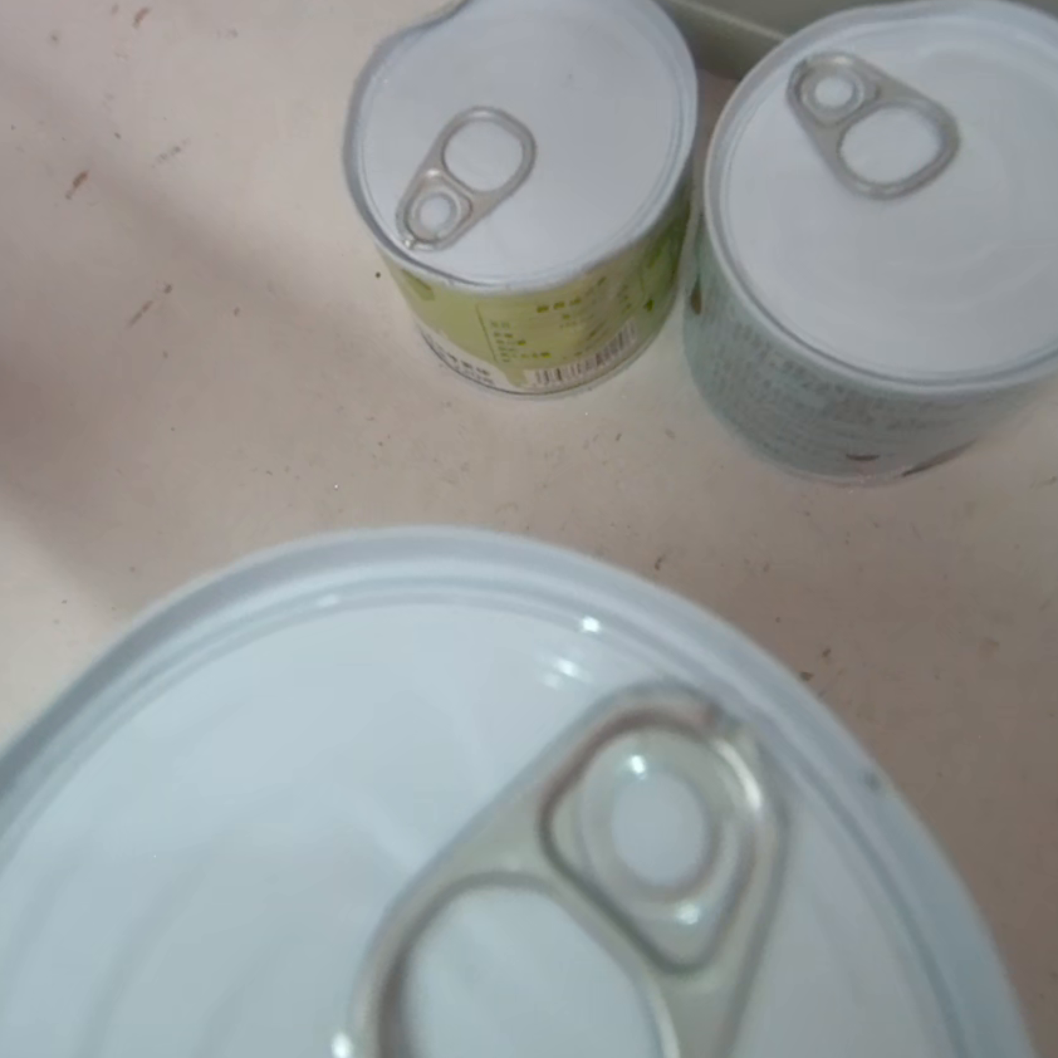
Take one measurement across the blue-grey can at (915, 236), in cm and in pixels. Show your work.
Physical size ≈ 7.6 cm
Edges: (766, 56), (1041, 388)
Apparent size = sqrt((1041 - 766)^2 + (388 - 56)^2) = 431 px
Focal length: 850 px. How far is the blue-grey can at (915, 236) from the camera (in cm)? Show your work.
Depth = focal length * physical size / apparent size = 850 * 7.6 / 431 = 15.0 cm
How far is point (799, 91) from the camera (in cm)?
16.4
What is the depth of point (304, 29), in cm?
28.1
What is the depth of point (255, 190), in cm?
26.7
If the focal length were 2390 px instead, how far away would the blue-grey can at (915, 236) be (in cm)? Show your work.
Depth = focal length * physical size / apparent size = 2390 * 7.6 / 431 = 42.1 cm
